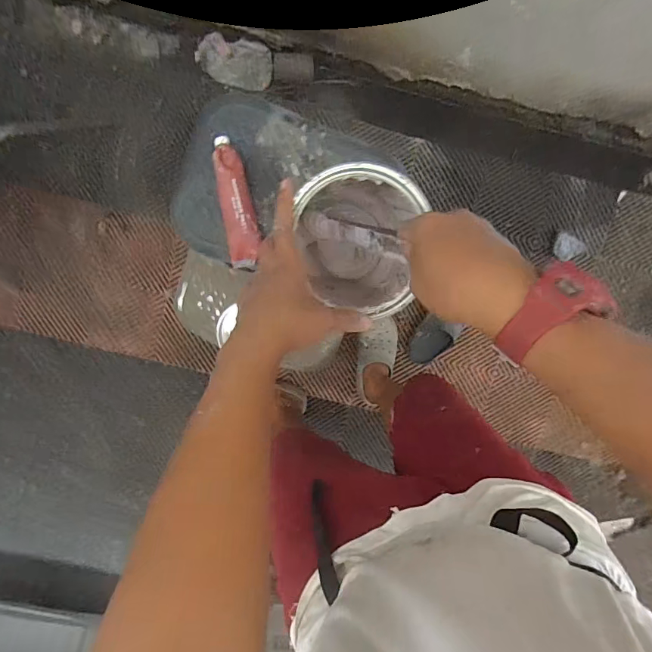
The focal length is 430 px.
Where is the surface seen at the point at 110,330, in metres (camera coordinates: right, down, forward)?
(-0.630, 0.012, 1.249)

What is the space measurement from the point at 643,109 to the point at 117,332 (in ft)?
5.297

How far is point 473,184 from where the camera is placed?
4.032ft

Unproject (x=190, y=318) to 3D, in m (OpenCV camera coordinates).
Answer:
(-0.298, -0.018, 0.944)

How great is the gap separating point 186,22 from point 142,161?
46.3 cm

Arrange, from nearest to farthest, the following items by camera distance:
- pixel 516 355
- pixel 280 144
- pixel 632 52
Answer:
pixel 516 355 < pixel 280 144 < pixel 632 52

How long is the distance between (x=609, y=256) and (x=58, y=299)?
1.582 metres

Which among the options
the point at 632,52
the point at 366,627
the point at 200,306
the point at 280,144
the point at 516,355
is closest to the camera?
the point at 516,355

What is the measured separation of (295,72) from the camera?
1274 millimetres

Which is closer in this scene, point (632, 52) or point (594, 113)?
point (632, 52)

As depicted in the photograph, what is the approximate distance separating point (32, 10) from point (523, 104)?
146.1cm

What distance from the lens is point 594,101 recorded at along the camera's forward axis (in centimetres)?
121.1

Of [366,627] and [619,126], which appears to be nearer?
[366,627]

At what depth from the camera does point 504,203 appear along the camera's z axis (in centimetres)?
123.9

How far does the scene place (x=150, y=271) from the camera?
121.5cm

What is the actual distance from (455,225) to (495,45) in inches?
42.38

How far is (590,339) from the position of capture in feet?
0.827

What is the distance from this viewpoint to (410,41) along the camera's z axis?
1.166m

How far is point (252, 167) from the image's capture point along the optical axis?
62.1cm

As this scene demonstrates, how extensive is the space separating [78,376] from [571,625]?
132.2 cm

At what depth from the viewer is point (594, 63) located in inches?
44.71

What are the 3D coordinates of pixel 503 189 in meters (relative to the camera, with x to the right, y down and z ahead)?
(0.508, -0.391, 1.227)

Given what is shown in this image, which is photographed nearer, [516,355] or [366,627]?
[516,355]
